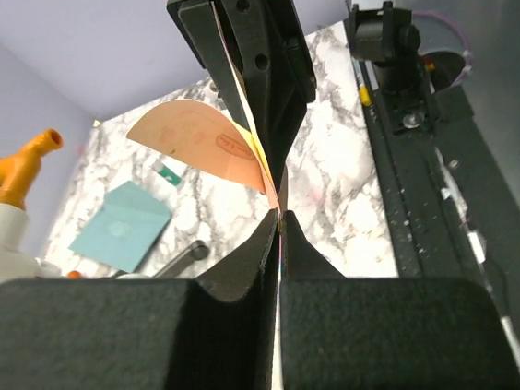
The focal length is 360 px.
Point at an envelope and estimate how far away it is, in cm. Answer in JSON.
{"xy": [130, 219], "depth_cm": 67.5}
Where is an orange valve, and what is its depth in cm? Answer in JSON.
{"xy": [19, 169], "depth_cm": 30.9}
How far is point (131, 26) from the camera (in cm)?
79.6
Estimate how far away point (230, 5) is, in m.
0.20
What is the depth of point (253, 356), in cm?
6.0
